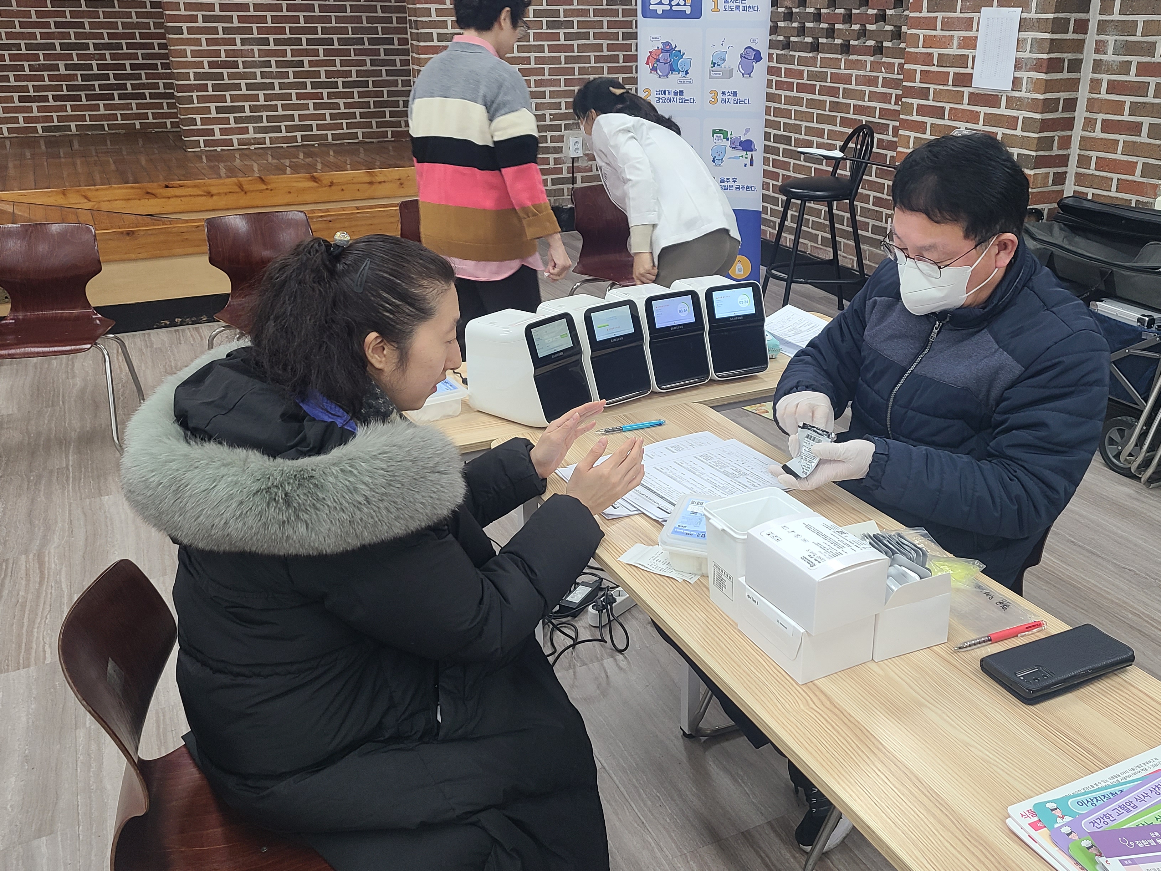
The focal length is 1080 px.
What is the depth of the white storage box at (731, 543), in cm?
139.3
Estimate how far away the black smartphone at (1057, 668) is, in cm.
127.5
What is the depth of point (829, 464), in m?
1.601
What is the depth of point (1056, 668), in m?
1.266
